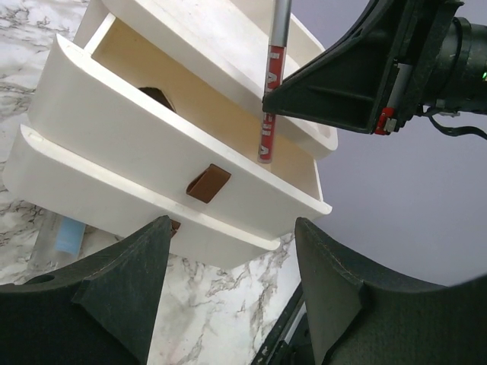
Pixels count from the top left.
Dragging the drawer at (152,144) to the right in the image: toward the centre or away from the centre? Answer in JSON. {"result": "toward the centre"}
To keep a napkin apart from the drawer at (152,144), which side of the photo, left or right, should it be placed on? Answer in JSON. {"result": "right"}
